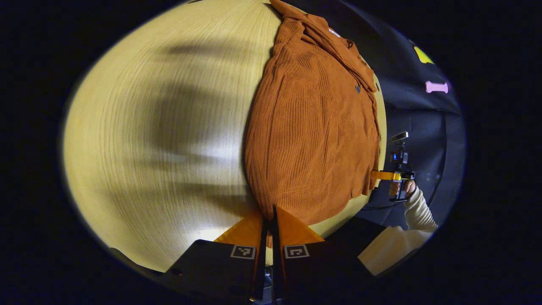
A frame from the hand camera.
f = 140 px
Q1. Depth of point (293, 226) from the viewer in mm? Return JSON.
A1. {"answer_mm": 95}

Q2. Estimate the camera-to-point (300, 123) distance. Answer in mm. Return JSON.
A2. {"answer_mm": 149}

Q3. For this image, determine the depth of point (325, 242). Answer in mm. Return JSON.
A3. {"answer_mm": 64}

